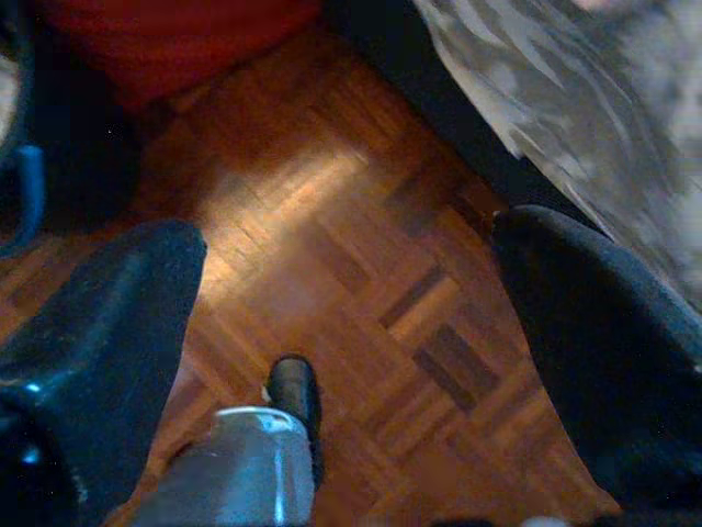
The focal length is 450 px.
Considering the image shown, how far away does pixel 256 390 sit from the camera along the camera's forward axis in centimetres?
64.3

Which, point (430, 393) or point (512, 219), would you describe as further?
point (430, 393)

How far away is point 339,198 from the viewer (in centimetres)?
64.4

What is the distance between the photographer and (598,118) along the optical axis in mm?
353

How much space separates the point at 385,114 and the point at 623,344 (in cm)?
61.9

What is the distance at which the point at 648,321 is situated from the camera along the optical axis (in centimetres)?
6.1

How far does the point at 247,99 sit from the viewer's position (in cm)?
64.4

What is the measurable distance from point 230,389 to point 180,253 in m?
0.606

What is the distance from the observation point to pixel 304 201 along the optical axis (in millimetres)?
645

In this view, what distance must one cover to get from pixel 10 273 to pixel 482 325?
0.700 metres

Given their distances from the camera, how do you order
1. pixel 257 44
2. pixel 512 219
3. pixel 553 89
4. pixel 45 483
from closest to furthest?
pixel 45 483 < pixel 512 219 < pixel 553 89 < pixel 257 44

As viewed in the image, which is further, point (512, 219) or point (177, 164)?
point (177, 164)

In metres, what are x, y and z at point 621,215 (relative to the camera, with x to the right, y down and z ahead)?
(0.257, -0.040, 0.415)

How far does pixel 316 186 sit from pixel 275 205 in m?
0.066

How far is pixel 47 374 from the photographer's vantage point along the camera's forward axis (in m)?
0.054

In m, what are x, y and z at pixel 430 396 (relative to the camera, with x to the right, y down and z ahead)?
(0.117, 0.203, 0.643)

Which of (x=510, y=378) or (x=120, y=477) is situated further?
(x=510, y=378)

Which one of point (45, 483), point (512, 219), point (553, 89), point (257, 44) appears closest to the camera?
point (45, 483)

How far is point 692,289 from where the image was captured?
41.0 centimetres

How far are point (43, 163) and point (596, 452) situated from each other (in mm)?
471

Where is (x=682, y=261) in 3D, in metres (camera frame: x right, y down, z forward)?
(0.298, 0.004, 0.393)

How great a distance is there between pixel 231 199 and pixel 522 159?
1.305 feet

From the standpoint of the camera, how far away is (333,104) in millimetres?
645
